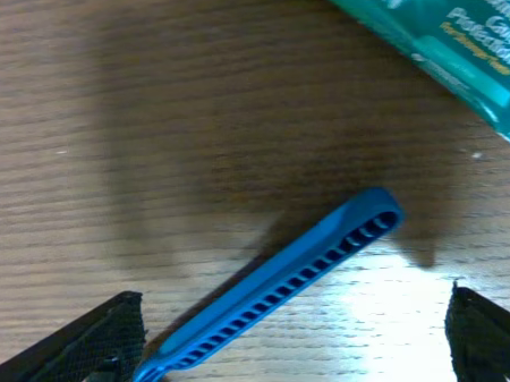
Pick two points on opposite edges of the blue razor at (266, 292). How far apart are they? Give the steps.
Physical size ≈ 1.2 cm
Endpoints: (252, 272), (277, 308)
Size in pixels = √((277 - 252)² + (308 - 272)²) = 44 px
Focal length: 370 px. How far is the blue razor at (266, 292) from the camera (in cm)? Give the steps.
Distance from the camera = focal length × physical size / size in pixels = 370 × 1.2 / 44 = 10.1 cm
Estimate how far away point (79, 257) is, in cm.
11.9
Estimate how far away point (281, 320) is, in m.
0.117
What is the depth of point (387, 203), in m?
0.093
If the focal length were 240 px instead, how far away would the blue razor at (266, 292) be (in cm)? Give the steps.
Distance from the camera = focal length × physical size / size in pixels = 240 × 1.2 / 44 = 6.5 cm
